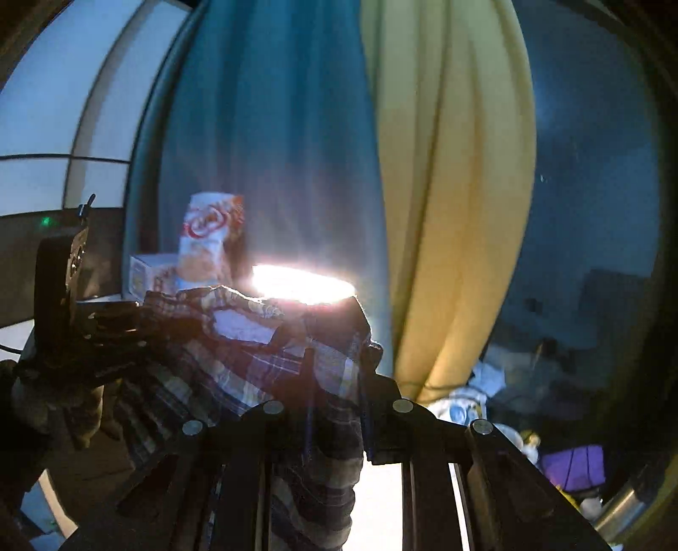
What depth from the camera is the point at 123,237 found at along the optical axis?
52.2 cm

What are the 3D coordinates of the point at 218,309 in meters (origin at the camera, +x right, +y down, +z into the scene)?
(-0.089, 0.015, 0.185)

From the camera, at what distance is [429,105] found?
0.313 meters

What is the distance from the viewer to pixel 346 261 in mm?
389

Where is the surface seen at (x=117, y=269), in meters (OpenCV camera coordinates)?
(-0.593, -0.056, 0.530)

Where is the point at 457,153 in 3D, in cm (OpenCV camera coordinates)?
(17.9, -20.1, 31.7)

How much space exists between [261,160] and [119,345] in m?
0.438

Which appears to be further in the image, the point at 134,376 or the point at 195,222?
the point at 195,222

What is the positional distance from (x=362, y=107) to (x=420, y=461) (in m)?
0.386

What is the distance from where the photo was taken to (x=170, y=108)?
1.593ft

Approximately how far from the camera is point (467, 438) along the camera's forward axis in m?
0.064

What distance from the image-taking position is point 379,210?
337mm

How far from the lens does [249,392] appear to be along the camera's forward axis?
0.133m

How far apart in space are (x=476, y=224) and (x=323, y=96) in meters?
0.329

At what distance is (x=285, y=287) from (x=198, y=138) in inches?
20.19

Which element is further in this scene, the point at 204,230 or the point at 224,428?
the point at 204,230

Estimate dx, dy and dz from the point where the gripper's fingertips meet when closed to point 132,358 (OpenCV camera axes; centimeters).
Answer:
(-14.1, 1.1, 0.8)

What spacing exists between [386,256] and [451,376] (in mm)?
238

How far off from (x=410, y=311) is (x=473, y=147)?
28.0 cm

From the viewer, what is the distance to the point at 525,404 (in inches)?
16.04

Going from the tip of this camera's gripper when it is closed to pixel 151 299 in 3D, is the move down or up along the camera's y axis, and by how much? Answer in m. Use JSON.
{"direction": "up", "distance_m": 0.028}

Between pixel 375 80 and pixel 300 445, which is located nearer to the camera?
pixel 300 445

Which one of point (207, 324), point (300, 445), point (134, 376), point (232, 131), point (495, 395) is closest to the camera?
point (300, 445)

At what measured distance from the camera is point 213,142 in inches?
21.34

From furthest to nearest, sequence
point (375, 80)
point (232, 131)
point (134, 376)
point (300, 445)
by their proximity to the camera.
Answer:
1. point (232, 131)
2. point (375, 80)
3. point (134, 376)
4. point (300, 445)

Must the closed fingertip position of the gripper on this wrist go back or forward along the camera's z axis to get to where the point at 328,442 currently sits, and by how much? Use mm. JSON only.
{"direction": "back", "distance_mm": 43}

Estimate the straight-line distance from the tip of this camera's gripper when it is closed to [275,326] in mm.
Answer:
47
